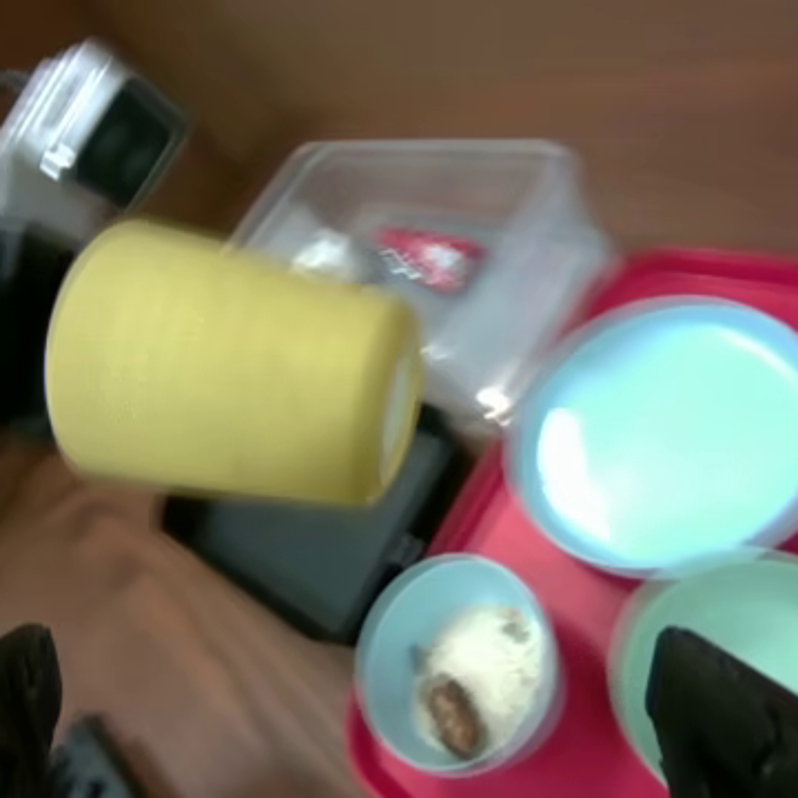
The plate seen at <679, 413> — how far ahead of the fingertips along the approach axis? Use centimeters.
~33.0 cm
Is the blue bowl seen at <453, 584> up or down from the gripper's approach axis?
Down
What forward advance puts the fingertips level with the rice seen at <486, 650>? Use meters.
~0.262 m
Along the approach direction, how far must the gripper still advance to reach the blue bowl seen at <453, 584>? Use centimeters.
~29.3 cm
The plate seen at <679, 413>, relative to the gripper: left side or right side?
Right
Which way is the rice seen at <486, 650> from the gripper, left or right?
Right
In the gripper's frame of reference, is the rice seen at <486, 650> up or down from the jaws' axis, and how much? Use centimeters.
25.0 cm down
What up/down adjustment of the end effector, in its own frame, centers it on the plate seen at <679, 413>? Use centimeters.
12.2 cm down
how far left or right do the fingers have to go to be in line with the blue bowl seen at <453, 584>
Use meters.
0.061 m to the right
